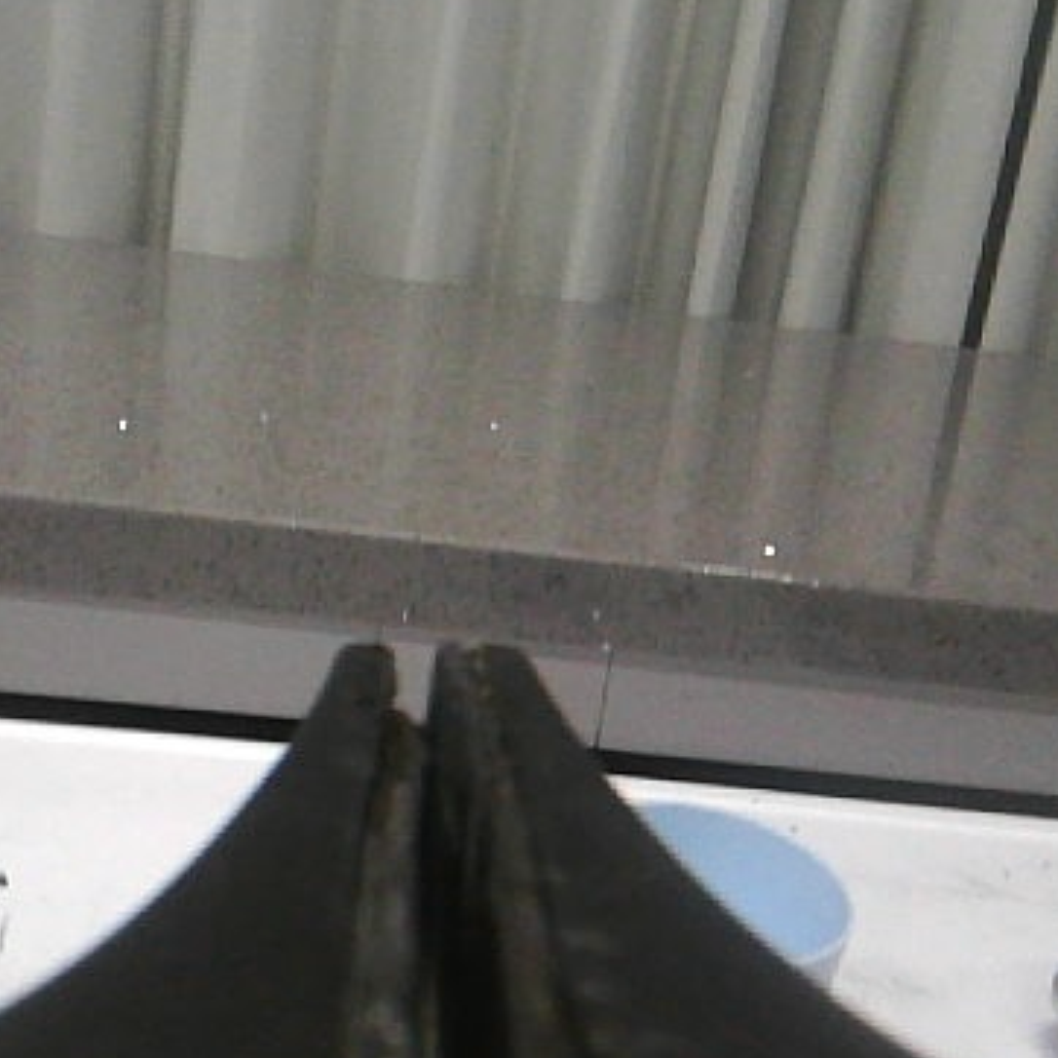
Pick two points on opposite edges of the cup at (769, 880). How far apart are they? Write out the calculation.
Actual size: about 6.3 cm
Opposite edges: (675, 802), (846, 944)
Apparent size = sqrt((846 - 675)^2 + (944 - 802)^2) = 222 px
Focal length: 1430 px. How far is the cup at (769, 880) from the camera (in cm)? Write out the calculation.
Distance = focal length * actual size / apparent size = 1430 * 6.3 / 222 = 40.6 cm
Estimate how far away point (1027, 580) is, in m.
0.627
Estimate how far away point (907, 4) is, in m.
1.041
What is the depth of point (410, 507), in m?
0.614
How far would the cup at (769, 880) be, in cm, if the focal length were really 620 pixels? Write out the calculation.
Distance = focal length * actual size / apparent size = 620 * 6.3 / 222 = 17.6 cm
